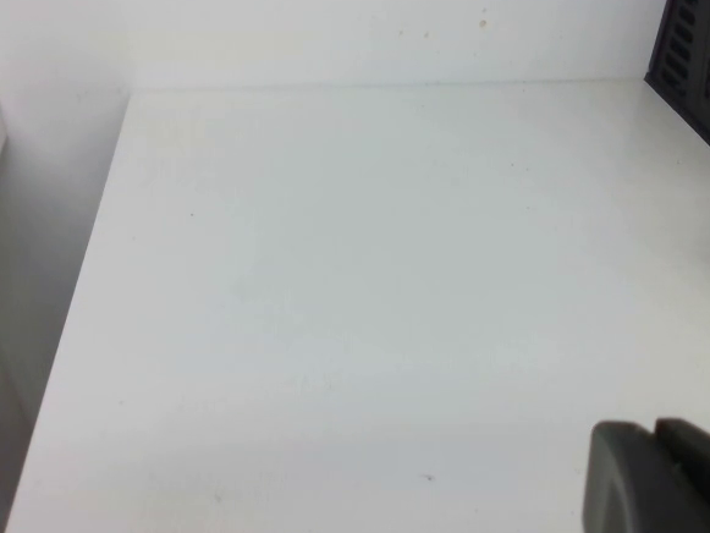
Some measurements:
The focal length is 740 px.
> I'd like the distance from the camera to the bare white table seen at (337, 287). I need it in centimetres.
I'd estimate 38.4cm.
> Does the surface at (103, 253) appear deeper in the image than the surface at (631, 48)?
no
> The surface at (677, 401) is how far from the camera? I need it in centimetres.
Looks like 33.2cm.
